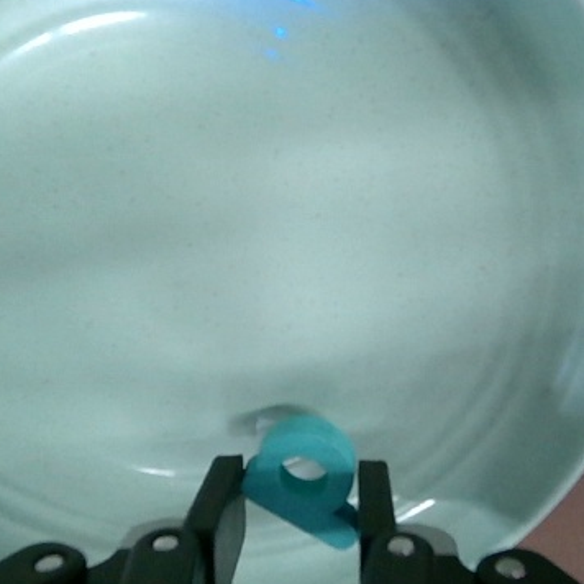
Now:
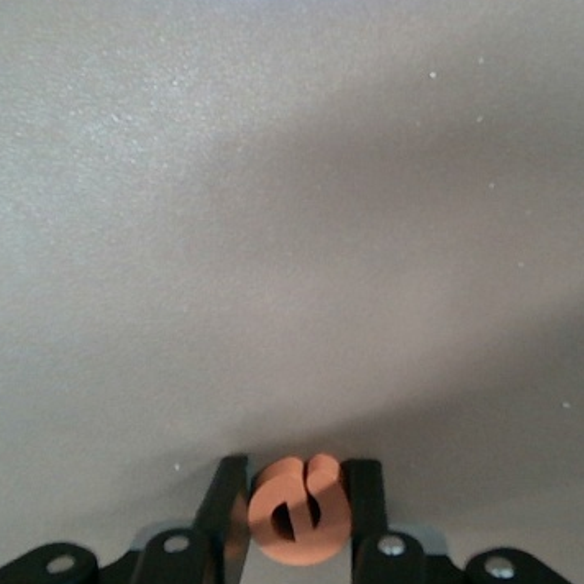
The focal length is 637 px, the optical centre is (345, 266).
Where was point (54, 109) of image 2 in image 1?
out of view
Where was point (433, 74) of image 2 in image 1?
out of view
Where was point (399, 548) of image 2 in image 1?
on the gripper
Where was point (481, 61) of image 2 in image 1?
out of view
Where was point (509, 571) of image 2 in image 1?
on the gripper
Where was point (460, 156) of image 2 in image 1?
out of view
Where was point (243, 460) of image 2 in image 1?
on the gripper
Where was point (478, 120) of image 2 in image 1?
out of view
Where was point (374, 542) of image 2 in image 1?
on the gripper
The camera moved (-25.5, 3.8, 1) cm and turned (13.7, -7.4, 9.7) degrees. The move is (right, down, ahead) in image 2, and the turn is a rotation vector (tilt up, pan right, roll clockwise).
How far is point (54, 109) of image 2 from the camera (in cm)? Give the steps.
Match in image 1: out of view, so can't triangulate
Estimated depth ≈ 14.3 cm
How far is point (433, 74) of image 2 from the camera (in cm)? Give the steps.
Match in image 1: out of view, so can't triangulate
Estimated depth ≈ 13.8 cm
